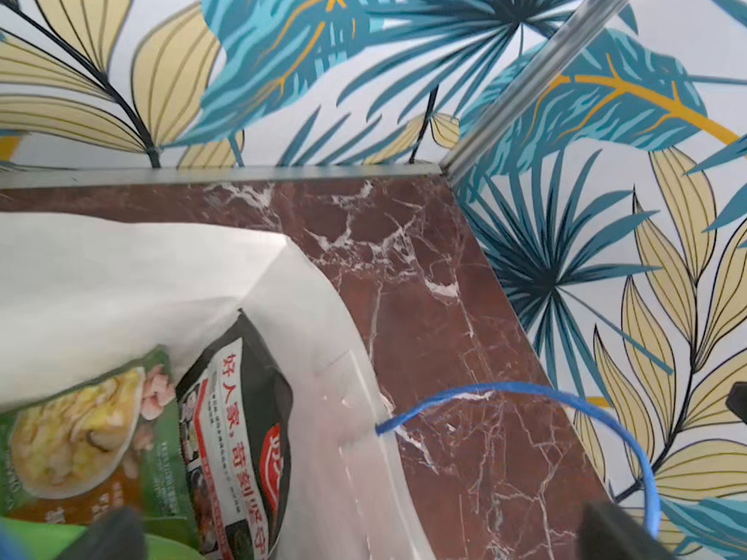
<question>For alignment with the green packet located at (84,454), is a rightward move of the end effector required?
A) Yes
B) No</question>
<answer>B)</answer>
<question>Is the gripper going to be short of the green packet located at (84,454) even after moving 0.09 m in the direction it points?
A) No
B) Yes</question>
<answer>B)</answer>
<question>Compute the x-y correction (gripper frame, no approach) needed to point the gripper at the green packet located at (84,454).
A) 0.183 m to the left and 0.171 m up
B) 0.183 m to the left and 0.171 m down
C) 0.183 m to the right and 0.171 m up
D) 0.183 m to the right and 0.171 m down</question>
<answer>B)</answer>
